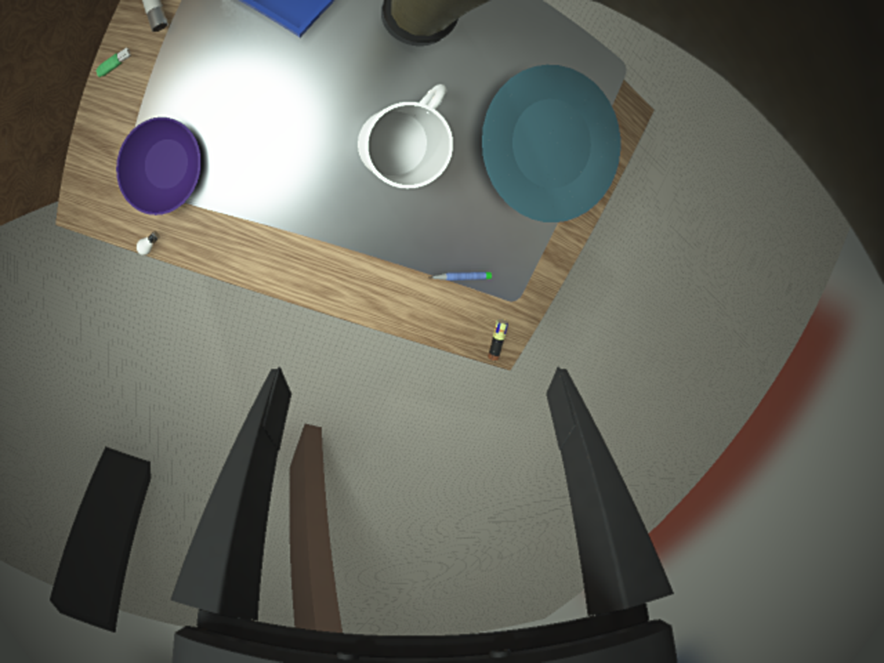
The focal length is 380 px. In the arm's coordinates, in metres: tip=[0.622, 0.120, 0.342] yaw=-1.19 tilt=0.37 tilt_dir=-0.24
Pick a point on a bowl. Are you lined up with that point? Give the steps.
Bowl: at (158, 166)
Going straight down, the gripper lands at: (353, 203)
Error right in the image ≈ -0.244 m
Error up in the image ≈ 0.077 m
Image right, in the arm's axes = (cos(yaw), sin(yaw)) = (cos(-1.19), sin(-1.19)) = (0.372, -0.928)
Image up, in the arm's axes = (-sin(yaw), cos(yaw)) = (0.928, 0.372)
Move = error right · image right + error up · image up = -0.244 · (0.372, -0.928) + 0.077 · (0.928, 0.372) = (-0.019, 0.255) m
New position = tip + move = (0.622, 0.120) + (-0.019, 0.255) = (0.603, 0.375) m
Distance to move = √((-0.019)² + 0.255²) = 0.256 m
Lined up (within 0.02 m)? 0.256 ≥ 0.02, so no
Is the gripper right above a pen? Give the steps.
Pen: at (463, 276)
Going straight down, the gripper lands at: (353, 203)
Error right in the image ≈ 0.143 m
Error up in the image ≈ -0.105 m
Image right, in the arm's axes = (cos(yaw), sin(yaw)) = (cos(-1.19), sin(-1.19)) = (0.372, -0.928)
Image up, in the arm's axes = (-sin(yaw), cos(yaw)) = (0.928, 0.372)
Move = error right · image right + error up · image up = 0.143 · (0.372, -0.928) + (-0.105) · (0.928, 0.372) = (-0.044, -0.172) m
New position = tip + move = (0.622, 0.120) + (-0.044, -0.172) = (0.578, -0.052) m
Distance to move = √((-0.044)² + (-0.172)²) = 0.178 m
Lined up (within 0.02 m)? 0.178 ≥ 0.02, so no
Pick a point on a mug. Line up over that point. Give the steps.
Mug: at (408, 141)
Going straight down, the gripper lands at: (353, 203)
Error right in the image ≈ 0.066 m
Error up in the image ≈ 0.076 m
Image right, in the arm's axes = (cos(yaw), sin(yaw)) = (cos(-1.19), sin(-1.19)) = (0.372, -0.928)
Image up, in the arm's axes = (-sin(yaw), cos(yaw)) = (0.928, 0.372)
Move = error right · image right + error up · image up = 0.066 · (0.372, -0.928) + 0.076 · (0.928, 0.372) = (0.095, -0.033) m
New position = tip + move = (0.622, 0.120) + (0.095, -0.033) = (0.717, 0.087) m
Distance to move = √(0.095² + (-0.033)²) = 0.101 m
Already lined up (within 0.02 m)? 0.101 ≥ 0.02, so no
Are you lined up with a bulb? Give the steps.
Bulb: at (147, 243)
Going straight down, the gripper lands at: (353, 203)
Error right in the image ≈ -0.270 m
Error up in the image ≈ -0.015 m
Image right, in the arm's axes = (cos(yaw), sin(yaw)) = (cos(-1.19), sin(-1.19)) = (0.372, -0.928)
Image up, in the arm's axes = (-sin(yaw), cos(yaw)) = (0.928, 0.372)
Move = error right · image right + error up · image up = -0.270 · (0.372, -0.928) + (-0.015) · (0.928, 0.372) = (-0.114, 0.245) m
New position = tip + move = (0.622, 0.120) + (-0.114, 0.245) = (0.508, 0.365) m
Distance to move = √((-0.114)² + 0.245²) = 0.270 m
Lined up (within 0.02 m)? 0.270 ≥ 0.02, so no
